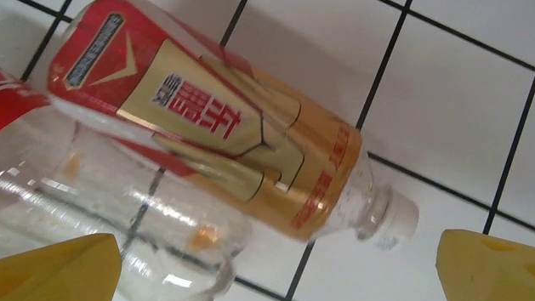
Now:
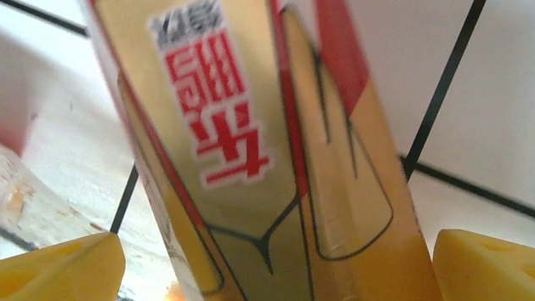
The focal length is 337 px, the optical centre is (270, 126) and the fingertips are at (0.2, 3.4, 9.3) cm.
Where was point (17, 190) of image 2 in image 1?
[72, 154]
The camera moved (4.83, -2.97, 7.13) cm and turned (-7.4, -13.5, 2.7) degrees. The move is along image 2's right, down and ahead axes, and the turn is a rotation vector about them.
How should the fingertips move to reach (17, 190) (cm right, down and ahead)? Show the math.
Same point in image 1: (72, 154)
Lens distortion: small
With the camera's turn undone = (72, 154) rotated by (7.4, 13.5, -2.7) degrees = (168, 116)
Shift in x = 168 − 17 = 151 px
Pixels from centre = 168 − 270 = -102 px
Depth = (focal length × move right − pixels from centre × move ahead) ÷ shift = (337 × 4.83 − (-102) × 7.13) ÷ 151 = (1627.71 − (-727.26)) ÷ 151 = 2354.97 ÷ 151 = 15.6 cm
Right of the camera ≈ -11.9 cm
Down from the camera ≈ 3.0 cm
From the fingertips = (right, down, depth) − fingertips = (-11.9, 3.0, 15.6) − (0.2, 3.4, 9.3) = (-12.1, -0.4, 6.3) cm
Is that point where the fingertips would close? no
